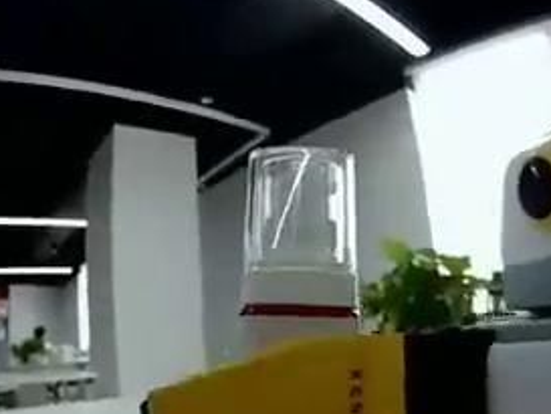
Question: Do you think pixel [465, 95] or pixel [259, 348] is closer to the camera?
(a) pixel [465, 95]
(b) pixel [259, 348]
Answer: (b) pixel [259, 348]

Question: what depth is pixel [190, 166] at
(a) 2.06 meters
(b) 5.41 meters
(c) 3.34 meters
Answer: (c) 3.34 meters

Question: pixel [459, 120] vs pixel [364, 277], which is further away
(a) pixel [364, 277]
(b) pixel [459, 120]
Answer: (a) pixel [364, 277]

Question: Distance between pixel [259, 348] and pixel [190, 166] please
(a) 3.34 meters
(b) 1.62 meters
Answer: (a) 3.34 meters

Question: what is distance of pixel [105, 390] to the camera
(a) 5.27 meters
(b) 2.60 meters
Answer: (b) 2.60 meters

